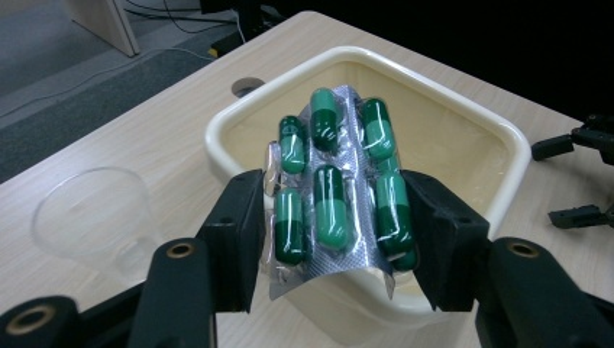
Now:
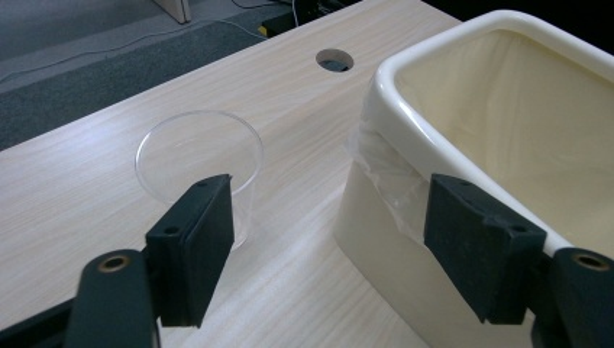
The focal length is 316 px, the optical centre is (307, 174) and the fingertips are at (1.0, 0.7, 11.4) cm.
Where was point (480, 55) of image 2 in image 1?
[334, 83]
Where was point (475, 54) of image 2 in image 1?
[329, 83]
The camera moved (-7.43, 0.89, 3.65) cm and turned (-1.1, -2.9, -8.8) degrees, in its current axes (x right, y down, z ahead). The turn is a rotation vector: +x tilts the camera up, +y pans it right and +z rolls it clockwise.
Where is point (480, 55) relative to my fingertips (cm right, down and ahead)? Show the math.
Same point in image 1: (334, 83)
Lens distortion: small
Corrected for the turn = (334, 83) rotated by (1.1, 2.9, 8.8) degrees = (365, 82)
Disparity in x = 365 − 480 = -115 px
Pixels from centre = 365 − 307 = 58 px
Depth = (focal length × move right − pixels from centre × move ahead) / disparity = (316 × (-7.43) − 58 × 3.65) / (-115) = (-2347.88 − 211.7) / (-115) = -2559.58 / (-115) = 22.3 cm
Right of the camera ≈ 12.4 cm
Down from the camera ≈ -8.5 cm
From the fingertips = (right, down, depth) − fingertips = (12.4, -8.5, 22.3) − (1.0, 0.7, 11.4) = (11.4, -9.2, 10.9) cm
If I closed now, would that point be between the fingertips? no
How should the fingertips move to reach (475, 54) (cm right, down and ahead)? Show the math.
Same point in image 1: (329, 83)
Lens distortion: small
Corrected for the turn = (329, 83) rotated by (1.1, 2.9, 8.8) degrees = (360, 82)
Disparity in x = 360 − 475 = -115 px
Pixels from centre = 360 − 307 = 53 px
Depth = (focal length × move right − pixels from centre × move ahead) / disparity = (316 × (-7.43) − 53 × 3.65) / (-115) = (-2347.88 − 193.45) / (-115) = -2541.33 / (-115) = 22.1 cm
Right of the camera ≈ 11.9 cm
Down from the camera ≈ -8.5 cm
From the fingertips = (right, down, depth) − fingertips = (11.9, -8.5, 22.1) − (1.0, 0.7, 11.4) = (10.9, -9.2, 10.7) cm
If I closed now, would that point be between the fingertips? no
